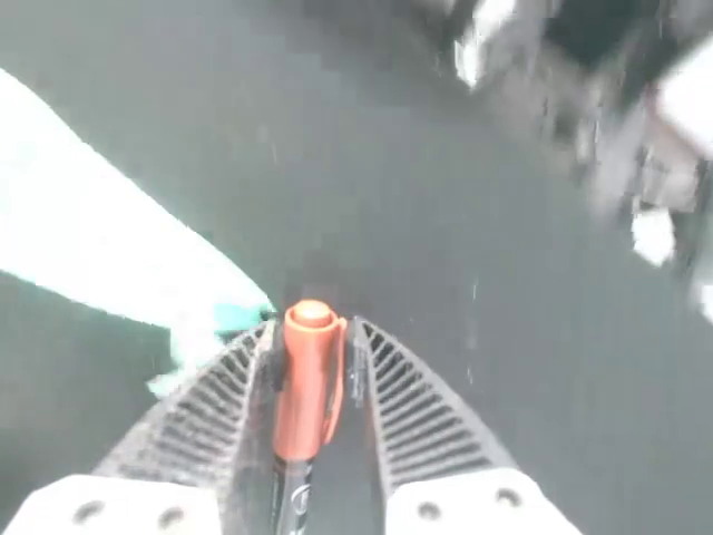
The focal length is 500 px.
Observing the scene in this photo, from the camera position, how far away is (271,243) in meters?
0.377

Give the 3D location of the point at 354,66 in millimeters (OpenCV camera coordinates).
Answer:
(4, -175, 459)

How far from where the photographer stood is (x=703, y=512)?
377 mm

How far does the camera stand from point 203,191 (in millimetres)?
380

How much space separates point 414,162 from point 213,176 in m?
0.168

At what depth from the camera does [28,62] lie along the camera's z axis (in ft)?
1.267

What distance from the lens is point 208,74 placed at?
42.0 cm

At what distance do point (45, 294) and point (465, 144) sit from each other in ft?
1.146

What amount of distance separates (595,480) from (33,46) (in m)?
0.535

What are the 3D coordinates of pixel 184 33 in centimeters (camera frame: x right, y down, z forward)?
(-14.0, -19.0, 42.9)

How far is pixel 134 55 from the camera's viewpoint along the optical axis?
410mm

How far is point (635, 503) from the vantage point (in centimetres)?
36.8

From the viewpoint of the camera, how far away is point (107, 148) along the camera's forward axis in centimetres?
37.5

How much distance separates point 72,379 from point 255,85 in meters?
0.264

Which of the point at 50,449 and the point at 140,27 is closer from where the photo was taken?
the point at 50,449

